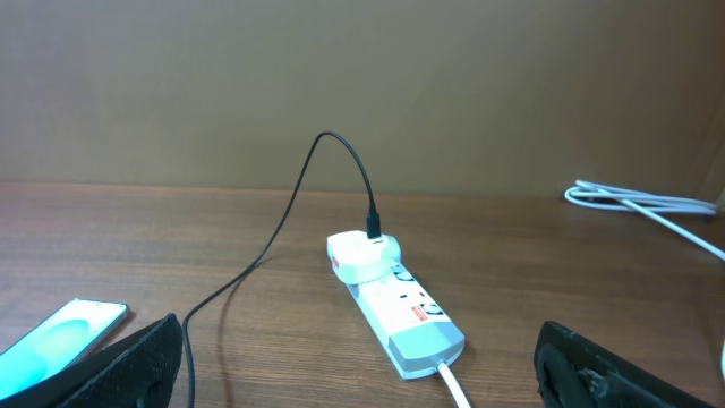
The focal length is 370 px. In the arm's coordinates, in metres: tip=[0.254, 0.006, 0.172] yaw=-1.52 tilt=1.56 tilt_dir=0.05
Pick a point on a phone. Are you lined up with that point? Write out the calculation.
Phone: at (76, 328)
Going straight down, the gripper lands: below the image
Offset right in the image ~ -0.261 m
Offset up in the image ~ 0.181 m
Image right, in the arm's axes = (cos(yaw), sin(yaw)) = (cos(-1.52), sin(-1.52)) = (0.051, -0.999)
Image up, in the arm's axes = (-sin(yaw), cos(yaw)) = (0.999, 0.051)
Move = offset right * image right + offset up * image up = -0.261 * (0.051, -0.999) + 0.181 * (0.999, 0.051) = (0.168, 0.270) m
New position = tip + move = (0.254, 0.006) + (0.168, 0.270) = (0.422, 0.276) m
Length of the move = sqrt(0.168**2 + 0.270**2) = 0.318 m
Lined up (within 0.02 m)? 0.318 >= 0.02, so no
